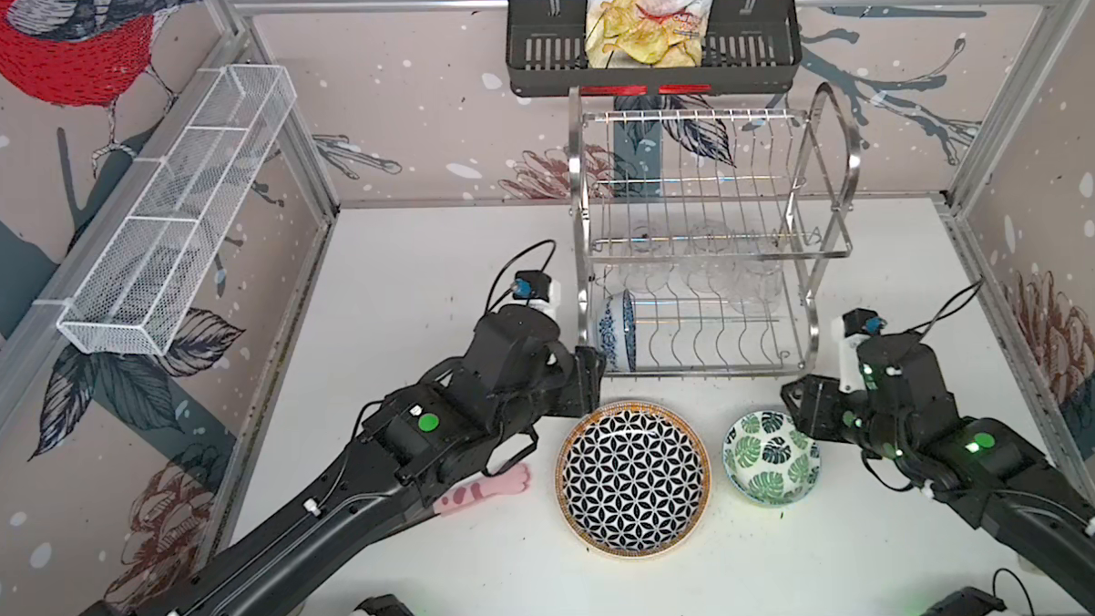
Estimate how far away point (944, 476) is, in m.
0.558
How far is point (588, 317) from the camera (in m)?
0.906
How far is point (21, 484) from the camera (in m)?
0.636
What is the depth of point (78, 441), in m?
0.697
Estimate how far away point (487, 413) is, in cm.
54.0
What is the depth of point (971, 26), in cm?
101.4
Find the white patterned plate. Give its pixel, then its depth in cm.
(634, 478), 87.7 cm
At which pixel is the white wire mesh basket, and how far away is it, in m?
(132, 302), 0.706 m
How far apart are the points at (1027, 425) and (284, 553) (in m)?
0.968
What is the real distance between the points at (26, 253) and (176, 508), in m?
0.375
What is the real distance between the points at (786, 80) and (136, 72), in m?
0.835
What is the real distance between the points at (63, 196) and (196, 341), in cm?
27.1
